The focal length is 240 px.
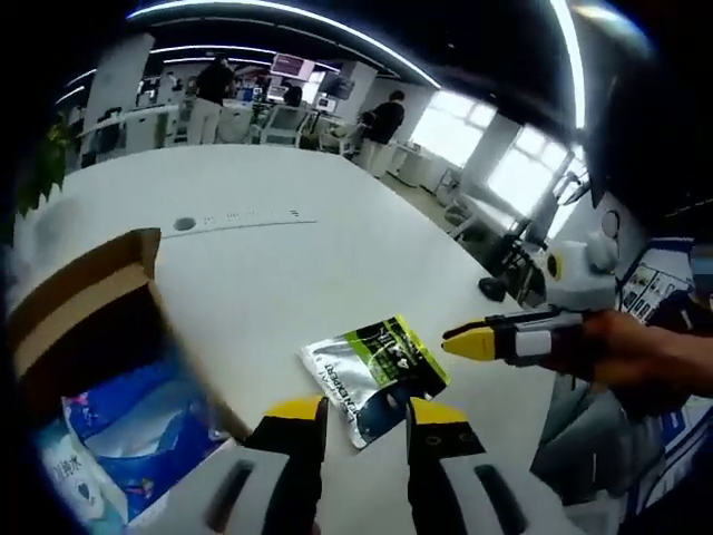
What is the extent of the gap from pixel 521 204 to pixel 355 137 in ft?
9.846

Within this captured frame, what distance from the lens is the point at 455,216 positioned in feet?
7.165

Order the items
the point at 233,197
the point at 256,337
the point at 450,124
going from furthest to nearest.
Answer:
the point at 450,124
the point at 233,197
the point at 256,337

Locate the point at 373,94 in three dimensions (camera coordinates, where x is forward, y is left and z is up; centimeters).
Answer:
(391.0, -13.9, 441.9)

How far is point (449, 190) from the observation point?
398.8cm

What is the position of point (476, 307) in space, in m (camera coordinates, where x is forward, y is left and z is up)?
(0.452, -0.227, -0.034)

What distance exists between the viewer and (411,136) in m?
4.187

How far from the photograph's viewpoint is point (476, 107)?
3.139 metres

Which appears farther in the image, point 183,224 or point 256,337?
point 183,224

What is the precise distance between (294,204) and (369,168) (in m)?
3.094

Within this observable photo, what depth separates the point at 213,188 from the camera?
386 millimetres

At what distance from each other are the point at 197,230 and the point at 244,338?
21.5cm

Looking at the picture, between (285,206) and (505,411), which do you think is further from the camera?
(285,206)

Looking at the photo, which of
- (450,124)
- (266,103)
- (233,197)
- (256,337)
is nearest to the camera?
(256,337)

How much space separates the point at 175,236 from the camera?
0.261 metres

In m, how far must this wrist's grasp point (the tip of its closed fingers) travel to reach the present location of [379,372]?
0.133

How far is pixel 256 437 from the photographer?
0.065 m

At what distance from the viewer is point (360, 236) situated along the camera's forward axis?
18.05 inches

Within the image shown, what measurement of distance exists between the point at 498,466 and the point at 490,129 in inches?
193.49

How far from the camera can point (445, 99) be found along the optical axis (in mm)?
3445

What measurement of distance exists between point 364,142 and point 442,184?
1.968 m

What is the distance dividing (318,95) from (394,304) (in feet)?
11.265

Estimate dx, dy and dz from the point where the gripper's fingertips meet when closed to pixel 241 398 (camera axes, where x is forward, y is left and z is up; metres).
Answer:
(0.048, 0.111, -0.046)

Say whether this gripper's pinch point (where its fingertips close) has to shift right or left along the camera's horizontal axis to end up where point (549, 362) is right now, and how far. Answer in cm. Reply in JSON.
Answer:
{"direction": "right", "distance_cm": 16.9}

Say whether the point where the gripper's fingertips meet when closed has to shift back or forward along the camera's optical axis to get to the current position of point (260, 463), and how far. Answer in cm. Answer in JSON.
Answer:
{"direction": "back", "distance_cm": 7.3}

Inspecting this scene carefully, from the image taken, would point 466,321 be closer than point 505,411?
No

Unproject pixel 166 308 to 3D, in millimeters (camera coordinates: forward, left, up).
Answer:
(190, 224, -20)
